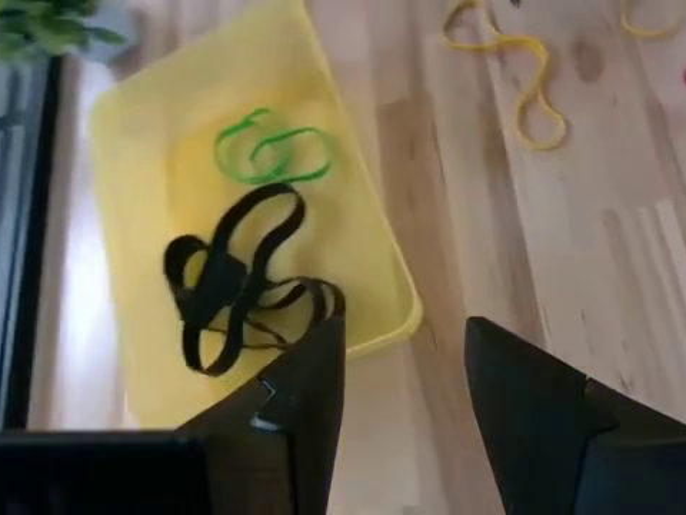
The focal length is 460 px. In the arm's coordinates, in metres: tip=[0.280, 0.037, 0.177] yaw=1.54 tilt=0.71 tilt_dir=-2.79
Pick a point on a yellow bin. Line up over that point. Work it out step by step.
Yellow bin: at (252, 66)
Going straight down, the gripper lands at: (485, 380)
Gap right in the picture ≈ -0.160 m
Gap up in the picture ≈ 0.243 m
Picture right, in the arm's axes = (cos(yaw), sin(yaw)) = (cos(1.54), sin(1.54)) = (0.031, 1.000)
Picture up, in the arm's axes = (-sin(yaw), cos(yaw)) = (-1.000, 0.031)
Move = gap right × picture right + gap up × picture up = -0.160 × (0.031, 1.000) + 0.243 × (-1.000, 0.031) = (-0.248, -0.152) m
Goal = tip + move = (0.280, 0.037) + (-0.248, -0.152) = (0.032, -0.115) m
Distance to move = √((-0.248)² + (-0.152)²) = 0.291 m
Lined up to begin with (within 0.02 m)? 0.291 ≥ 0.02, so no
